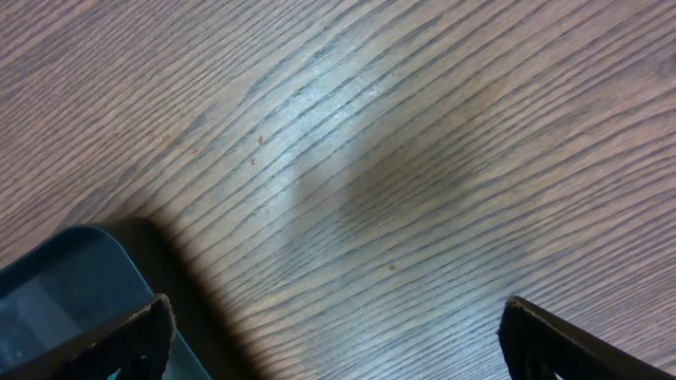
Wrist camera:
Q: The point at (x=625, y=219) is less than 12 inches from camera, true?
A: Yes
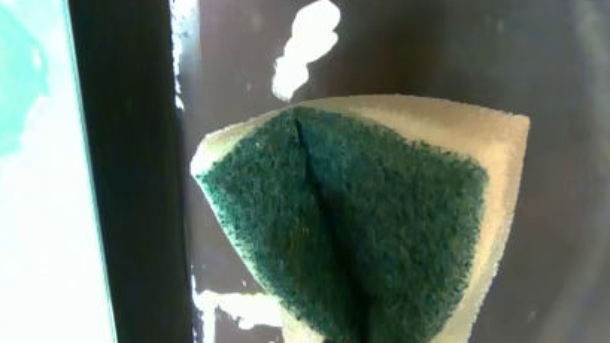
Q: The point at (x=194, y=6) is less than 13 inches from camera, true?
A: Yes
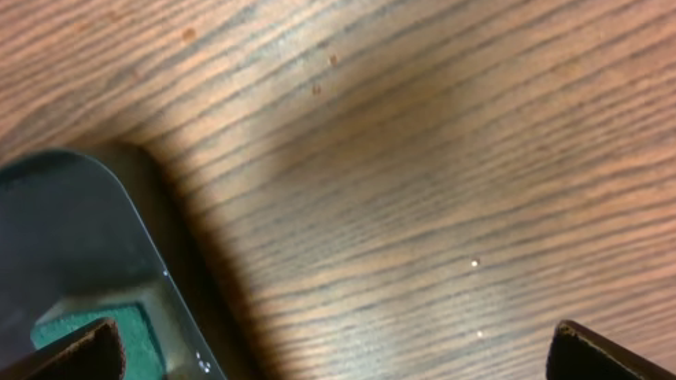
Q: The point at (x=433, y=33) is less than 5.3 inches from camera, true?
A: No
